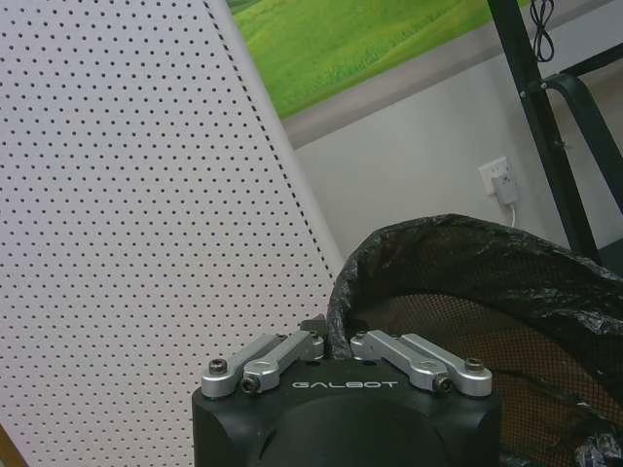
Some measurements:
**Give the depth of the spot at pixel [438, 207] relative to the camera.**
The depth is 1.078 metres.

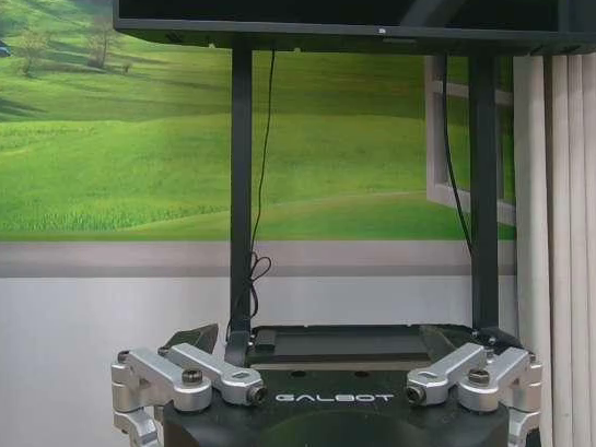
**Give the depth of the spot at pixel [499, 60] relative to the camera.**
The depth is 1.057 metres.

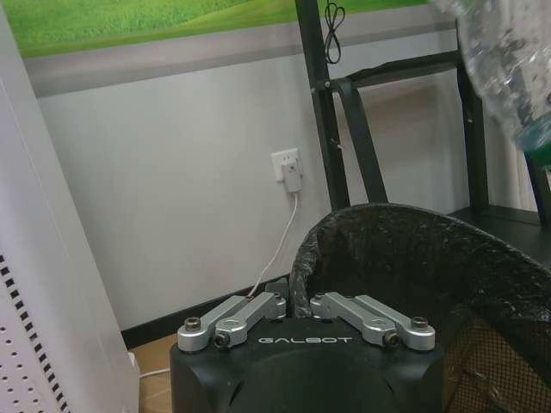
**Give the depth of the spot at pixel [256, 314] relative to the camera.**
The depth is 0.163 metres.

